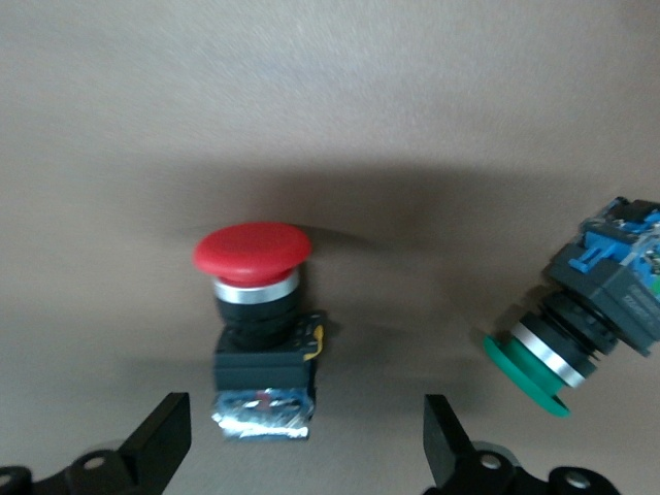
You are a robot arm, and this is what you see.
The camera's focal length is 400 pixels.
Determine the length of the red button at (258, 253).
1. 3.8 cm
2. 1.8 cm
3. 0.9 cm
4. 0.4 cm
1.
